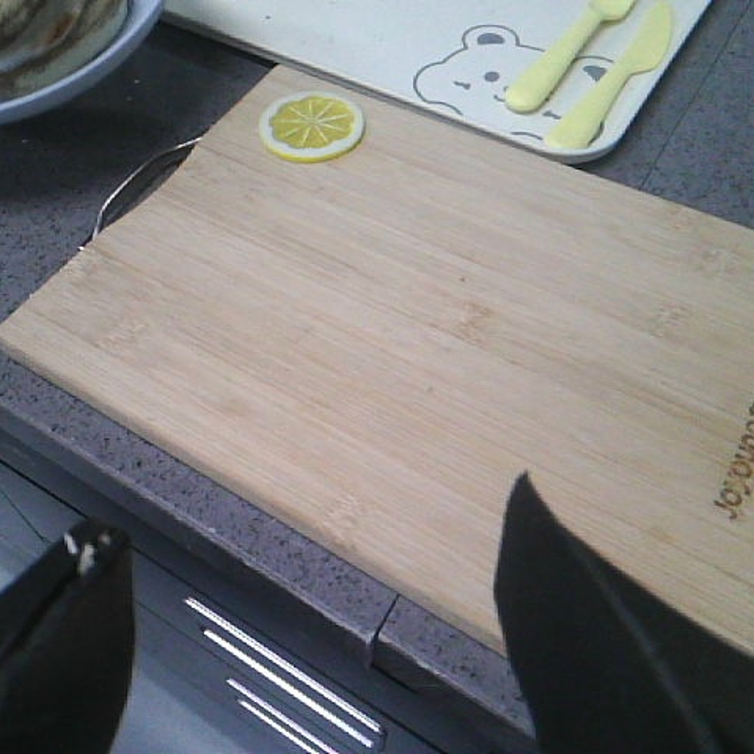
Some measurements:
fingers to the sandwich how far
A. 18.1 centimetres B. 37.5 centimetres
B
